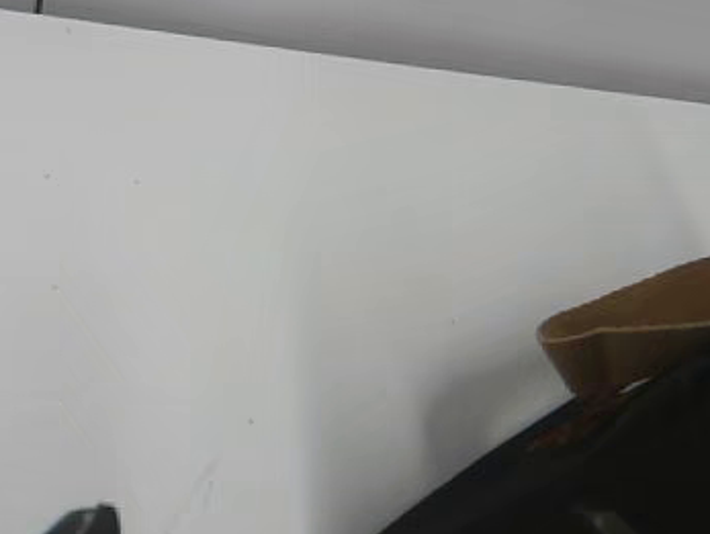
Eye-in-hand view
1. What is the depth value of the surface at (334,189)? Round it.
39 cm
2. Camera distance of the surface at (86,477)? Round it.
29 cm
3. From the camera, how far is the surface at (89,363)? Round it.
31 cm
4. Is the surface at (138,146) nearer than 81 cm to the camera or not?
yes
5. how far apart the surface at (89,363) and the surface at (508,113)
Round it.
23 cm
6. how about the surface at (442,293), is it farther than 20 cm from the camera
yes
